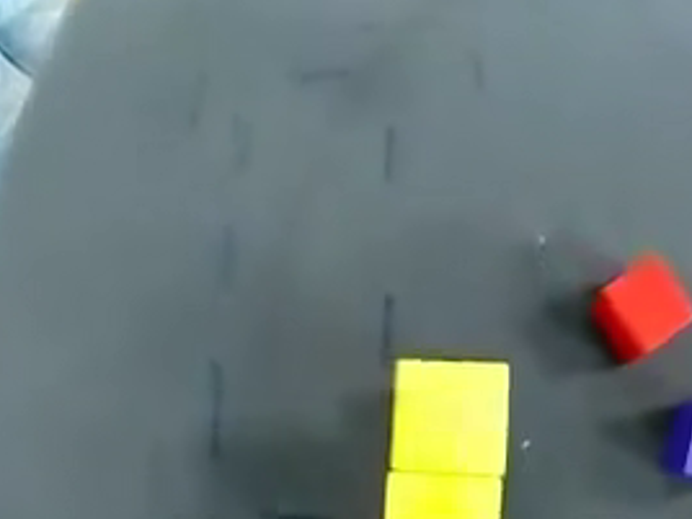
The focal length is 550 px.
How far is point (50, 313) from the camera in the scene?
29.8 centimetres

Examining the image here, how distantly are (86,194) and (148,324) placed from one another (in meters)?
0.108

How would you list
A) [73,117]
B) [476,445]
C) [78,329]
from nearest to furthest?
[476,445], [78,329], [73,117]

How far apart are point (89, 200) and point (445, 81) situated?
0.225 m

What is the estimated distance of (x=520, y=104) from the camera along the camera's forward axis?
27.0 centimetres

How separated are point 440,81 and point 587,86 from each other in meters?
0.080

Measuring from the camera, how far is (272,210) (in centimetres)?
28.0

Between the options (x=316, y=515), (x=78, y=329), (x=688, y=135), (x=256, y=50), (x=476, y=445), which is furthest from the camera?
(x=256, y=50)

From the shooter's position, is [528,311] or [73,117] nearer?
[528,311]

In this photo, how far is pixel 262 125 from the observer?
0.993 ft

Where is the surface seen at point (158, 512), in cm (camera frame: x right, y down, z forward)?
(-9.7, 12.2, 24.0)

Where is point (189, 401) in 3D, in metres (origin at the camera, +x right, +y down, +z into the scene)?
(-0.079, 0.068, 0.256)

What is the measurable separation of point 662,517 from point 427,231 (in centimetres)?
17.1

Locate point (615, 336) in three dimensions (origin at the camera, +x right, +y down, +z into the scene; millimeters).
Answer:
(113, 30, 208)

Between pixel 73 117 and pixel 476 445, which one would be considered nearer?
pixel 476 445

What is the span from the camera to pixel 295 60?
315 mm

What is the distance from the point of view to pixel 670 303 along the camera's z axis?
19.0 cm

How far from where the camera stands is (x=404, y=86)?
290 mm

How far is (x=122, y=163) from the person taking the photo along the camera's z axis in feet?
1.054

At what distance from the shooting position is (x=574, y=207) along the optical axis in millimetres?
243

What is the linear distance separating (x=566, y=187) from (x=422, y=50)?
0.383 ft

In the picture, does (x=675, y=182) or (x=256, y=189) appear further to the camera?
(x=256, y=189)

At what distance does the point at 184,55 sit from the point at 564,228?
266 mm
